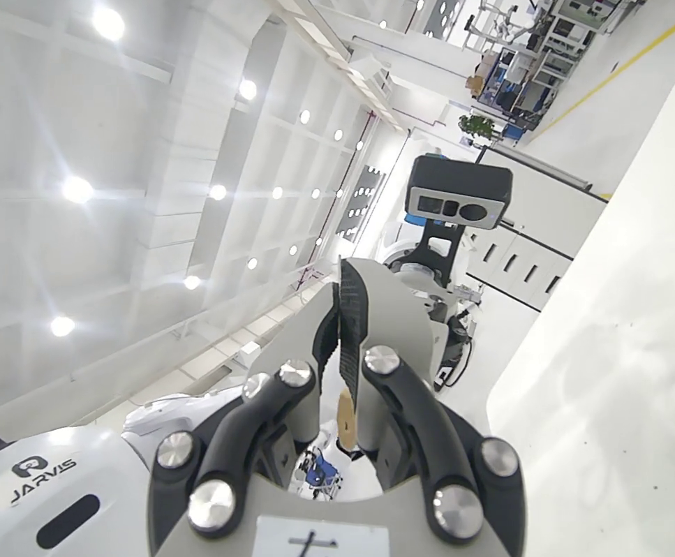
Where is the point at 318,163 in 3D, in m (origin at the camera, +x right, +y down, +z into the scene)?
(-0.286, -2.071, 6.003)

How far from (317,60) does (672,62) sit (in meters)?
4.219

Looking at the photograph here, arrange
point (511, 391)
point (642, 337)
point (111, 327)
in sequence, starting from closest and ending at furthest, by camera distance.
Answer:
point (642, 337) → point (511, 391) → point (111, 327)

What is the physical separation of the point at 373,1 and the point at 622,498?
6.814m

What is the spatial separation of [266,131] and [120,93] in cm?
209.4

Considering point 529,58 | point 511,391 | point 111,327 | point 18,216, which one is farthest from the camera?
point 529,58

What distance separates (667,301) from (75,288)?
4486 mm

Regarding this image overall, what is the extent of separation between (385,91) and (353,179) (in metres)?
1.835

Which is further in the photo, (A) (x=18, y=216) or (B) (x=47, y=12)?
(A) (x=18, y=216)

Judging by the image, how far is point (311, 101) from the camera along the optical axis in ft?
17.638

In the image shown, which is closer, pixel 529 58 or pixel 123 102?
pixel 123 102

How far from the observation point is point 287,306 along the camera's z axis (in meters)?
7.391

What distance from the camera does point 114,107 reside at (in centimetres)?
295.1

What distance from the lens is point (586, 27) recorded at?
4177mm

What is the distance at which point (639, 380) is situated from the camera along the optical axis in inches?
11.61

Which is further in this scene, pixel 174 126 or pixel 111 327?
pixel 111 327

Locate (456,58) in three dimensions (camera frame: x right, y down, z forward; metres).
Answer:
(1.896, -3.435, 5.178)

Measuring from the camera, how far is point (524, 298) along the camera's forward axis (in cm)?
222.2

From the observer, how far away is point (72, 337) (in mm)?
3662

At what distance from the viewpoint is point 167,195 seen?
380.0 cm

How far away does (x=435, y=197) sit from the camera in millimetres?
231

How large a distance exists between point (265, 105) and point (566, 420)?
4.964m

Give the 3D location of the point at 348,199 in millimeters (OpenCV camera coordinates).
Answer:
(304, -1699, 7182)
